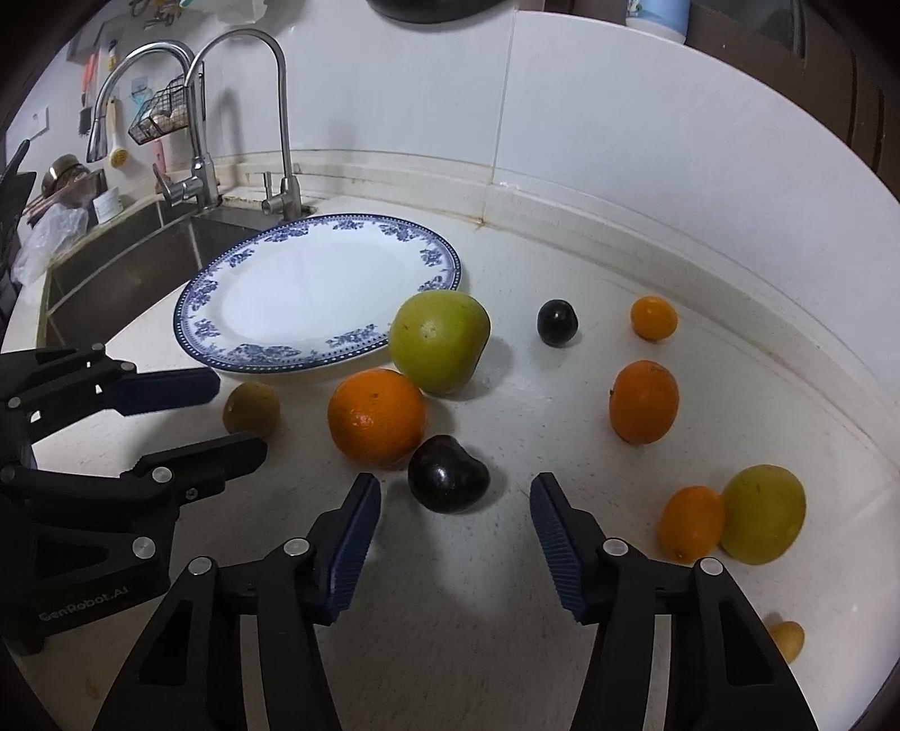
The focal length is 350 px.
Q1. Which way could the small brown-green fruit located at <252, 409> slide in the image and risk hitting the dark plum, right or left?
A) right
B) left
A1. A

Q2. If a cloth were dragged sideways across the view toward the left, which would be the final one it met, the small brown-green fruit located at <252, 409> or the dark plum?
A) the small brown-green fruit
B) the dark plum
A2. A

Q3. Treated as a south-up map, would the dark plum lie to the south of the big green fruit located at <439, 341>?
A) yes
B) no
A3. B

